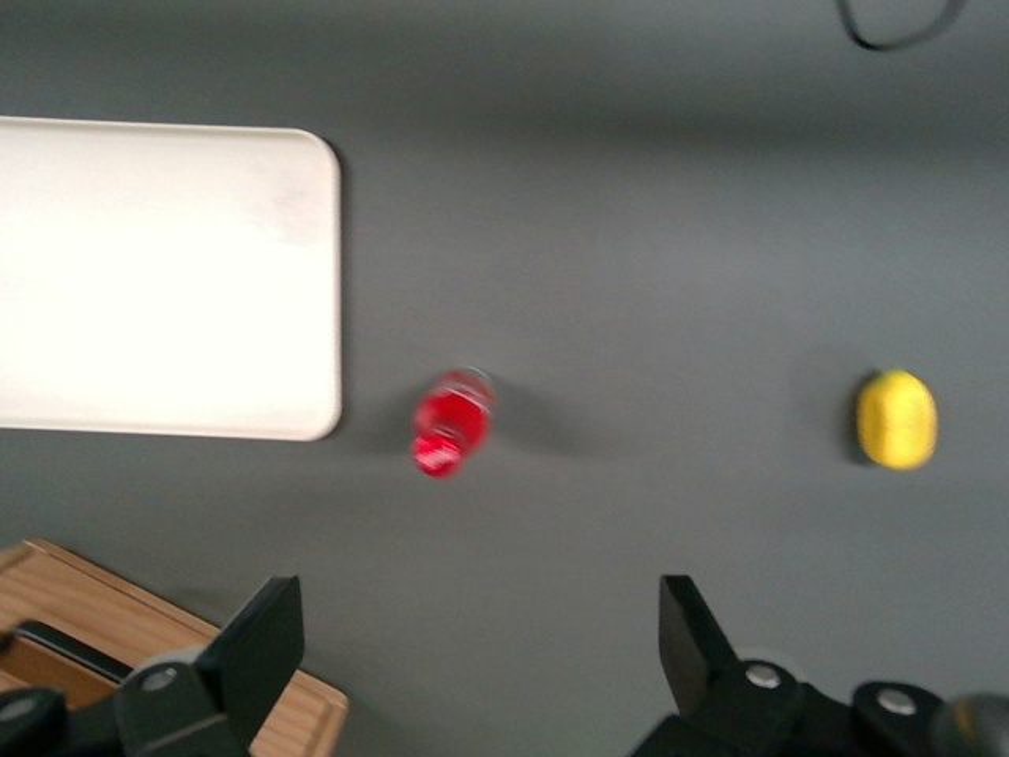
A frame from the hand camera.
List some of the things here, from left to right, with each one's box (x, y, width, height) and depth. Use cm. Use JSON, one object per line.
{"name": "white rectangular tray", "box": [0, 118, 341, 322], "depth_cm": 53.3}
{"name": "brown wooden box", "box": [0, 541, 347, 216], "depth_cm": 53.7}
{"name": "red bottle", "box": [411, 367, 82, 111], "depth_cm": 41.1}
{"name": "yellow lemon", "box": [856, 371, 82, 99], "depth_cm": 51.1}

